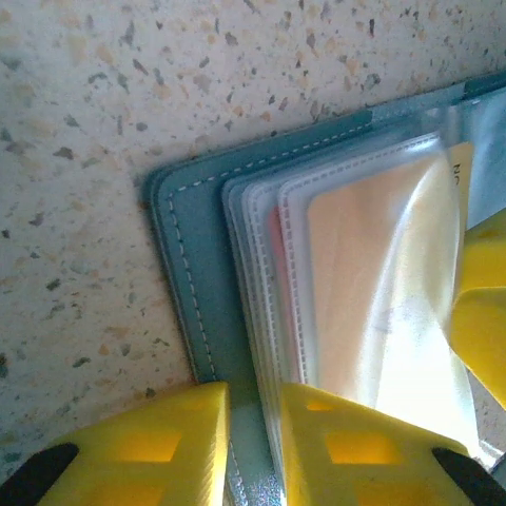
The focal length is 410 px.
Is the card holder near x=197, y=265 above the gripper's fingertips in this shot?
Yes.
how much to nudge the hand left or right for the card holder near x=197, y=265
0.011 metres to the left to line up with the card holder near x=197, y=265.
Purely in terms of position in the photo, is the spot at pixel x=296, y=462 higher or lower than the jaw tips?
In the photo, the spot at pixel x=296, y=462 appears lower than the jaw tips.
